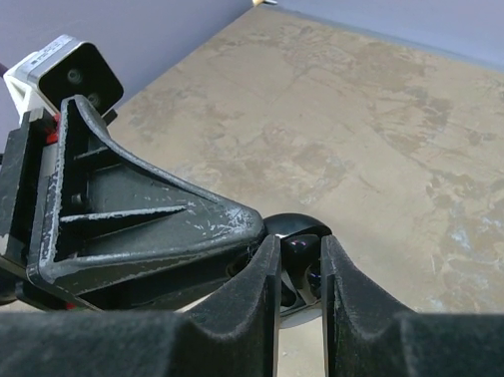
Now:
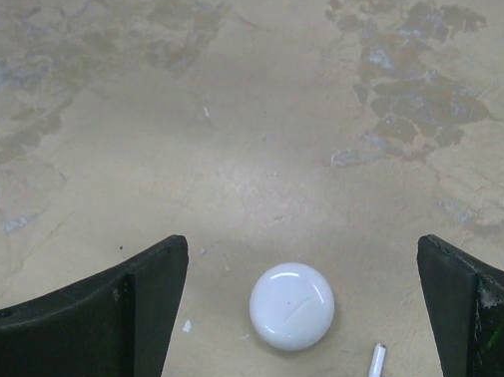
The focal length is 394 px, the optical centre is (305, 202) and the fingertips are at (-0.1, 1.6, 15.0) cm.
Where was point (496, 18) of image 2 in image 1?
out of view
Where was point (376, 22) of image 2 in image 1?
[465, 206]
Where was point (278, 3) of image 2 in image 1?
[391, 171]
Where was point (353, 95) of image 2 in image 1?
[431, 263]
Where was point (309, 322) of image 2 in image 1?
out of view
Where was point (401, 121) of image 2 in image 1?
[465, 296]
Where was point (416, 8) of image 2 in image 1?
[502, 202]
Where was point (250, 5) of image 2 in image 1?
[369, 167]
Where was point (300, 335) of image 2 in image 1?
out of view
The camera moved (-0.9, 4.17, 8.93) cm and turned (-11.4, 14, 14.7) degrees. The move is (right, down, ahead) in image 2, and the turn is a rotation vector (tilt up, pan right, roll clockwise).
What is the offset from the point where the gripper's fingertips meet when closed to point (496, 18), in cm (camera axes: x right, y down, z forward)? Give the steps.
Same point in image 1: out of view, so can't triangulate
Depth by eye ≈ 30.3 cm
Right of the camera ≈ 15.0 cm
Down from the camera ≈ -14.4 cm
Offset = (right, down, depth) − fingertips = (15.0, -14.4, 30.3) − (-0.1, 1.6, 15.0) = (15.1, -16.0, 15.3) cm
Is that point where the fingertips would close? no
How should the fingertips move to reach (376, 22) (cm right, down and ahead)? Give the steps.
Same point in image 1: (465, 206)
Lens distortion: small
With the camera's turn undone = (465, 206) rotated by (11.4, -14, -14.7) degrees = (351, 102)
Disparity in y = 102 − 22 = 80 px
Pixels from centre = 102 − 202 = -100 px
Depth = (focal length × move down − pixels from centre × move ahead) / disparity = (394 × 4.17 − (-100) × 8.93) / 80 = (1642.98 − (-893)) / 80 = 2535.98 / 80 = 31.7 cm
Right of the camera ≈ 5.8 cm
Down from the camera ≈ -14.6 cm
Offset = (right, down, depth) − fingertips = (5.8, -14.6, 31.7) − (-0.1, 1.6, 15.0) = (5.9, -16.2, 16.7) cm
Is that point where the fingertips would close? no
